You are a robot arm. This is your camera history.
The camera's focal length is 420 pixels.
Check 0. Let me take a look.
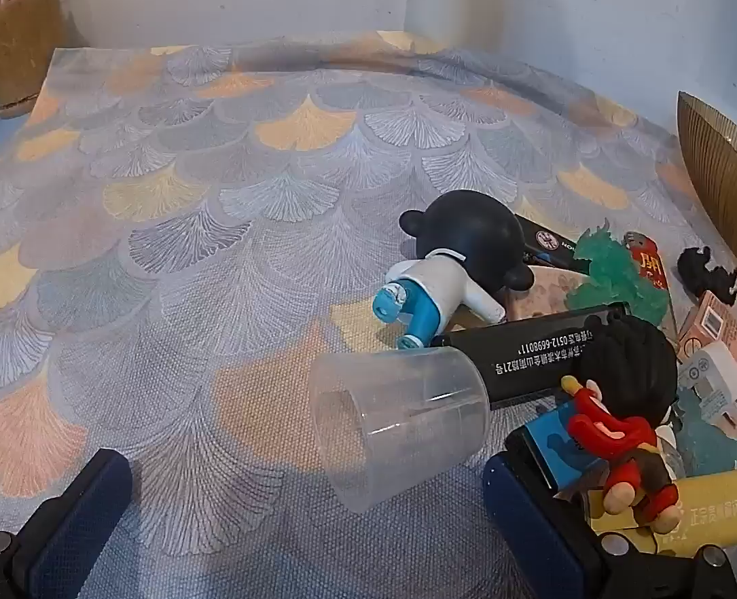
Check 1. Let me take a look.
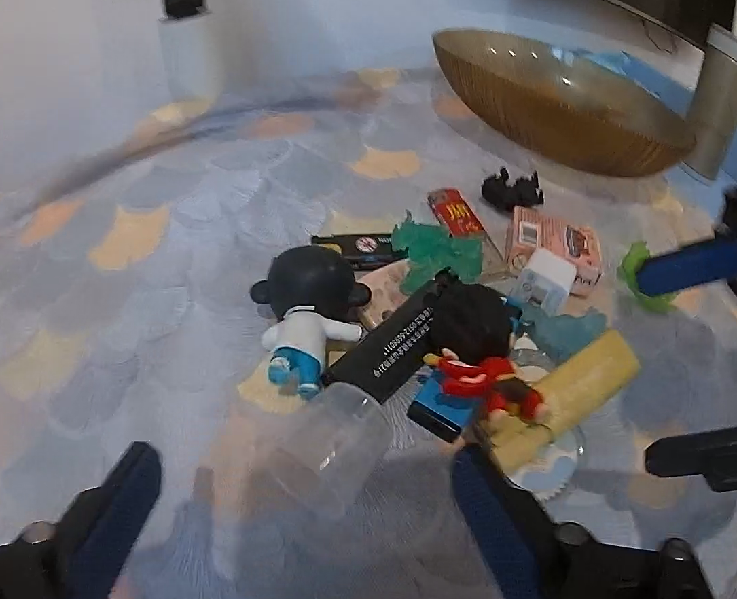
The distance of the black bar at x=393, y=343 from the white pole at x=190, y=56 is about 0.255 m.
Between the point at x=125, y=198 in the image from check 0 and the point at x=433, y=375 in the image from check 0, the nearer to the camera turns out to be the point at x=433, y=375 in the image from check 0.
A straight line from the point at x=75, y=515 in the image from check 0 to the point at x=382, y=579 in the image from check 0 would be 0.077 m long.
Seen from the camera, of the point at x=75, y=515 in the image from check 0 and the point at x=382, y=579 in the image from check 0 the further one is the point at x=382, y=579 in the image from check 0.
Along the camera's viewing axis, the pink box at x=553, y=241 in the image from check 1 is 0.225 m out.
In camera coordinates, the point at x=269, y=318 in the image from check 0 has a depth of 0.140 m.
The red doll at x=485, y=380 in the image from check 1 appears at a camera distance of 0.143 m.
